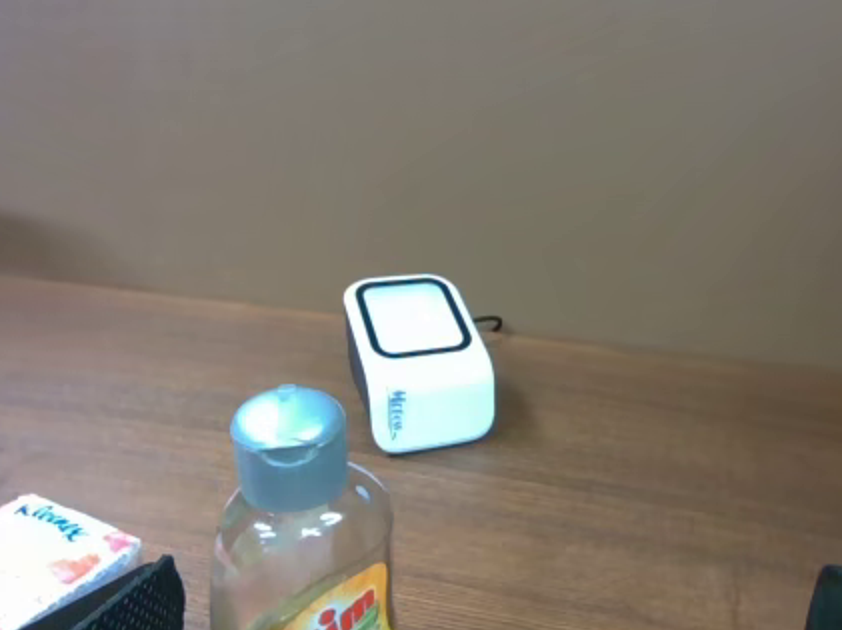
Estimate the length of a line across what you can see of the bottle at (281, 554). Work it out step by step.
Real size ≈ 5.3 cm
Endpoints: (215, 558), (389, 550)
Size in pixels = √((389 - 215)² + (558 - 550)²) = 174 px
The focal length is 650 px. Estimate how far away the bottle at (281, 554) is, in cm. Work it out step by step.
Depth = focal length · real size / size in pixels = 650 · 5.3 / 174 = 19.8 cm
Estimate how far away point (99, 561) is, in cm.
20.3
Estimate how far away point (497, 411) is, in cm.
51.1
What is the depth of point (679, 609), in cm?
33.7
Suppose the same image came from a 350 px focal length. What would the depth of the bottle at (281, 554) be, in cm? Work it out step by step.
Depth = focal length · real size / size in pixels = 350 · 5.3 / 174 = 10.7 cm
